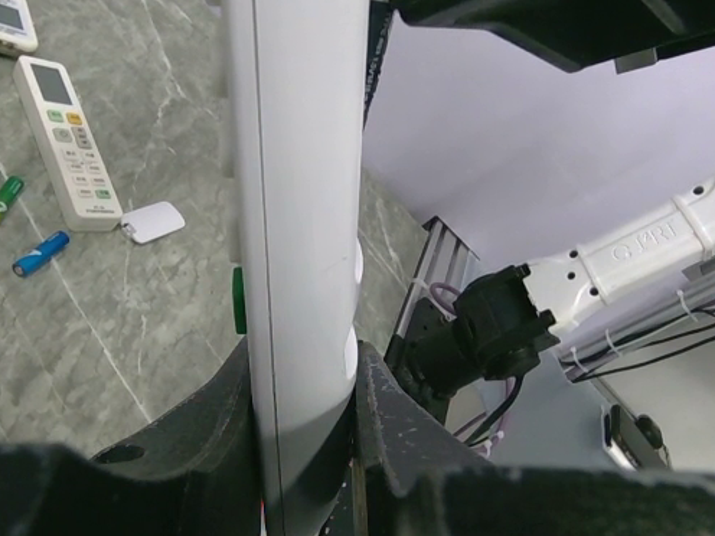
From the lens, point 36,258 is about 35.0 centimetres away.
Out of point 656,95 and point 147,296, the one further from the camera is point 656,95.
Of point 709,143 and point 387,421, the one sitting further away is point 709,143.
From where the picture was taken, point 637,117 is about 67.8 centimetres away.
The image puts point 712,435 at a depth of 86.3 centimetres.
